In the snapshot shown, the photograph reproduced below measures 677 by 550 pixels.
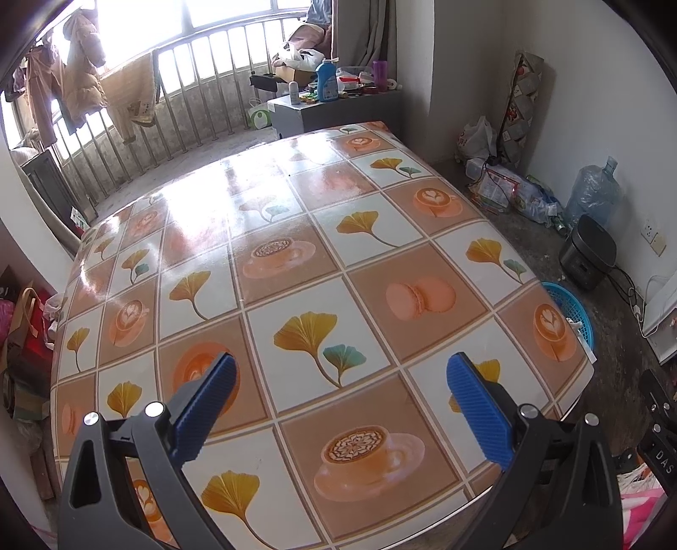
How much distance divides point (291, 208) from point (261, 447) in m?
0.256

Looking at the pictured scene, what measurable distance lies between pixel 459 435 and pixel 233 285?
0.749 ft

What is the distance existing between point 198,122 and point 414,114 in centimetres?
174.5

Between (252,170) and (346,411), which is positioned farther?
(252,170)

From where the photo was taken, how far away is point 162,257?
0.888ft

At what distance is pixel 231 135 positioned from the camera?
1.825 meters

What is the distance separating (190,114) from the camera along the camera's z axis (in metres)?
1.556

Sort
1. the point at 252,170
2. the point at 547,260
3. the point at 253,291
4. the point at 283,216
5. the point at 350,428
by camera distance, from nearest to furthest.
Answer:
the point at 350,428
the point at 253,291
the point at 283,216
the point at 252,170
the point at 547,260

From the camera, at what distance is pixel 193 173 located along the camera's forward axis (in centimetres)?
40.4

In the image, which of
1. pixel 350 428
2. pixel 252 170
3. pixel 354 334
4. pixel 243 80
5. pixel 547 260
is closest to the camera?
pixel 350 428

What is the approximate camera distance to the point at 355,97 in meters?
0.895

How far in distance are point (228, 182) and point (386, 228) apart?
10.25 inches

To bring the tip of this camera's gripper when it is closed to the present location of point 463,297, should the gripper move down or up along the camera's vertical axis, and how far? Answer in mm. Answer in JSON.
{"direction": "up", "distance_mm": 24}

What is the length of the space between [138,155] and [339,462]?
2.540 metres

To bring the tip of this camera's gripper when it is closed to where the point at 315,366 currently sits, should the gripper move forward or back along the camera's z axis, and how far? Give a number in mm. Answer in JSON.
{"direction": "forward", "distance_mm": 53}

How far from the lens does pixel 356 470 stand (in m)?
0.136

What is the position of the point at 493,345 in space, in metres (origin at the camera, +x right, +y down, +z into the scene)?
(0.124, 0.048, 0.179)

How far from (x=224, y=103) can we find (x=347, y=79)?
1.324 metres

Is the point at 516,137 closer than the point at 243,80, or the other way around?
the point at 516,137

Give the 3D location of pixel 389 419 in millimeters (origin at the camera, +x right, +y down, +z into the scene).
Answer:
(34, 90, 156)

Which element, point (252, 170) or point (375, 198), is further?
point (252, 170)

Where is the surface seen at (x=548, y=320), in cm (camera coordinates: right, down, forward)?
(19.7, 3.3, 18.4)

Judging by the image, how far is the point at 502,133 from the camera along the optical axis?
106.6cm

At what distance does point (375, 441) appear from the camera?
0.483 feet

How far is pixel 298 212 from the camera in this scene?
29.6 centimetres

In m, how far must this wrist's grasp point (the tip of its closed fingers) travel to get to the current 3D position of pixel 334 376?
0.056

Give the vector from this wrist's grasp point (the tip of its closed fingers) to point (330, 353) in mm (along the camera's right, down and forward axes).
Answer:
(-6, 16, 58)
